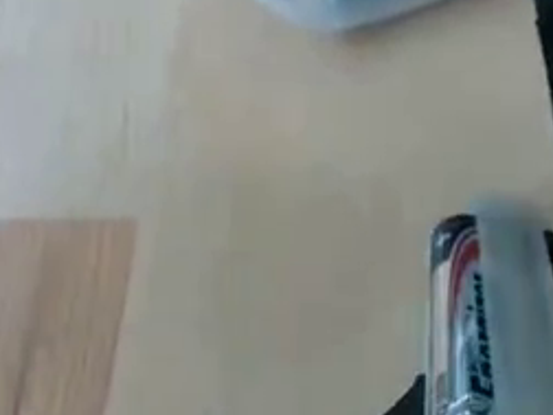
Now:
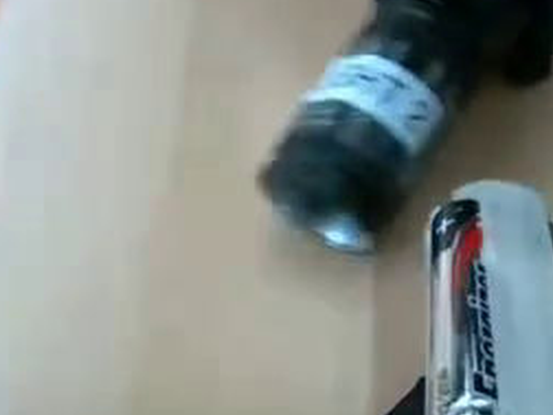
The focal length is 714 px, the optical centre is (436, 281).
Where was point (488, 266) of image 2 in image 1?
moved
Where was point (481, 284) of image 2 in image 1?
moved
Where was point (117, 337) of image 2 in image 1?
out of view
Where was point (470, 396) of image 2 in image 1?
moved
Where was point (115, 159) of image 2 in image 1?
out of view
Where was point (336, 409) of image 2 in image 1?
out of view
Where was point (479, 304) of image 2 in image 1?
moved
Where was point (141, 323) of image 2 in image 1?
out of view
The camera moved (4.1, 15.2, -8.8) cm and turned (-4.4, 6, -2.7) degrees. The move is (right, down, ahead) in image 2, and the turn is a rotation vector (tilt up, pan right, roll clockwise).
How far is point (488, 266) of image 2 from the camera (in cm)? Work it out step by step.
Same point in image 1: it moved, so can't triangulate
Depth by eye ~ 8.9 cm
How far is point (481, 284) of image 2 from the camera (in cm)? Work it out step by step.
Same point in image 1: it moved, so can't triangulate
Depth by eye ~ 8.7 cm
